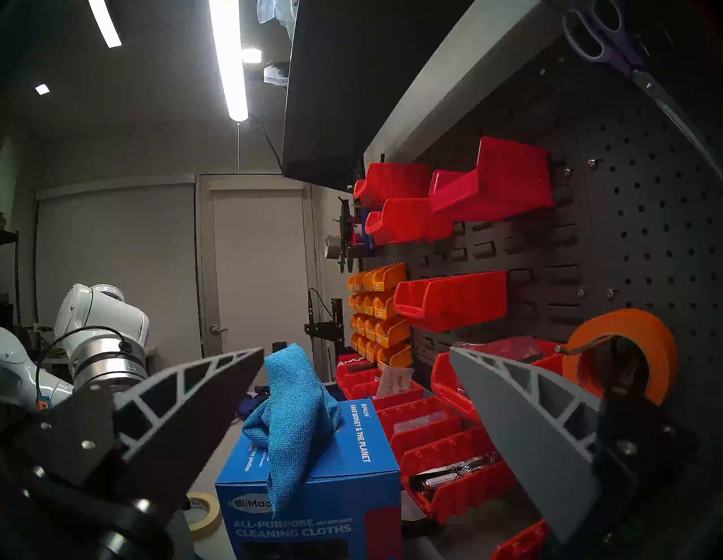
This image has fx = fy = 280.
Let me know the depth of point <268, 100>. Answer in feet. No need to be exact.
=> 7 feet.
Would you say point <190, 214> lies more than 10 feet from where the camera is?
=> No.
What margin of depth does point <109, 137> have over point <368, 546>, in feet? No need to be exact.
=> 6 feet.
